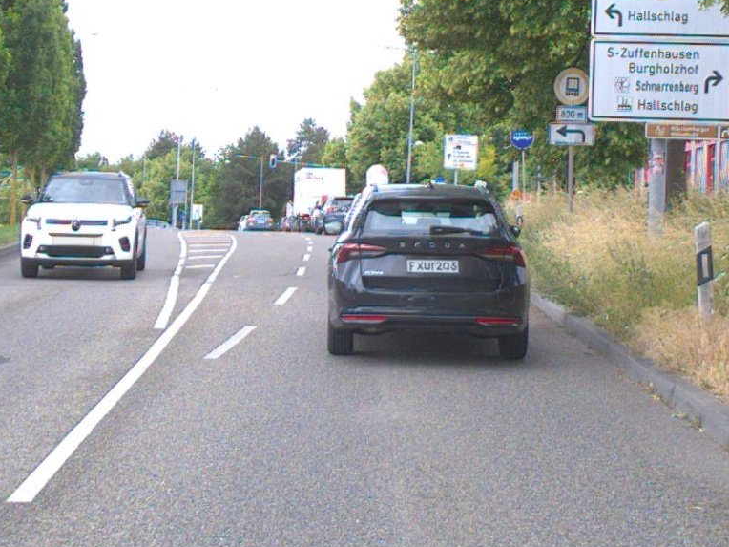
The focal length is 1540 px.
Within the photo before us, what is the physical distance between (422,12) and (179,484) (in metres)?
17.2

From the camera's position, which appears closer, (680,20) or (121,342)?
(121,342)

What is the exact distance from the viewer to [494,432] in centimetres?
957

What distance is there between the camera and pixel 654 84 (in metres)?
21.4

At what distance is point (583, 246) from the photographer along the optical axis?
704 inches

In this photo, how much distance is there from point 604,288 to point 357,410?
7.12 metres

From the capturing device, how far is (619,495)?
7.68 metres

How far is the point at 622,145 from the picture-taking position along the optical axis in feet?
123

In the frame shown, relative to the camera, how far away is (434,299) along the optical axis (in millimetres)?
12222

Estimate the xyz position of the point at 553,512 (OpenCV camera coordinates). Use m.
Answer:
(0.88, 1.06, 7.28)

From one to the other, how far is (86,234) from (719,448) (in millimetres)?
16045

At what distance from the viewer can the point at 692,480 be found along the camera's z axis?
321 inches

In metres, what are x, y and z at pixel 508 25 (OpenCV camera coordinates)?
(2.39, -3.91, 25.34)

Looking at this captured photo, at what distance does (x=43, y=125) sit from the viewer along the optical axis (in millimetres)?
47458

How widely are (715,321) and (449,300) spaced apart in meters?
2.09

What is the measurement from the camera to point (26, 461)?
8369mm

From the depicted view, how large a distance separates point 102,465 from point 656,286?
769 centimetres

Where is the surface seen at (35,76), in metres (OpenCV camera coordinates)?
(-8.86, -5.05, 41.30)

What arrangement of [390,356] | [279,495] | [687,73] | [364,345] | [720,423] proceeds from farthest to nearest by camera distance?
[687,73]
[364,345]
[390,356]
[720,423]
[279,495]

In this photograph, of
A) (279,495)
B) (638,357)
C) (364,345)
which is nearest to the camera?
(279,495)

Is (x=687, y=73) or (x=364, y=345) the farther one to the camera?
(x=687, y=73)

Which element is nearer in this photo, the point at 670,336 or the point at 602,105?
the point at 670,336

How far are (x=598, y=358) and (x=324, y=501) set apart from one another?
675cm
